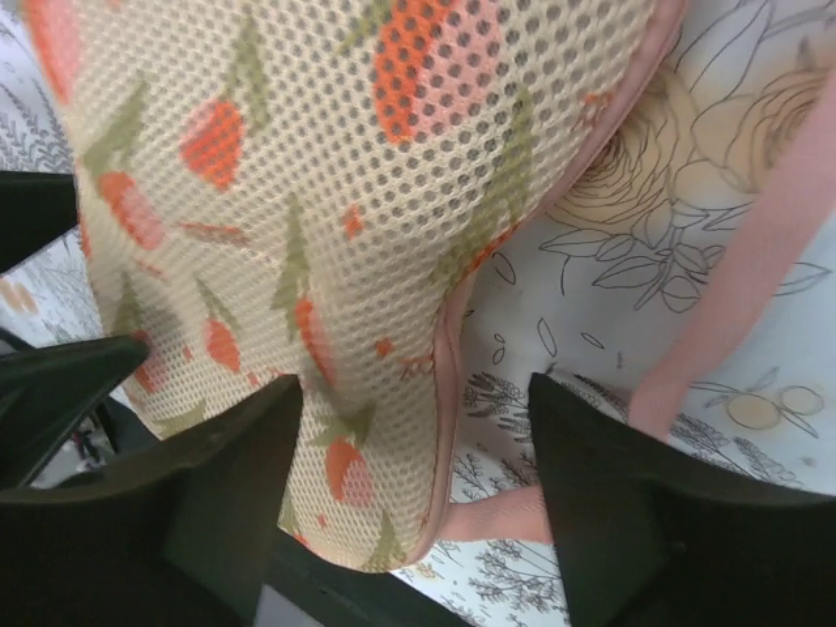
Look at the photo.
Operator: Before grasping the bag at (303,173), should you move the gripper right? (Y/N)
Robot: N
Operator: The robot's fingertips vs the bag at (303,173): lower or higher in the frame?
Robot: lower
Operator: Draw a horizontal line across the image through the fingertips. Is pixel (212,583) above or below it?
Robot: below
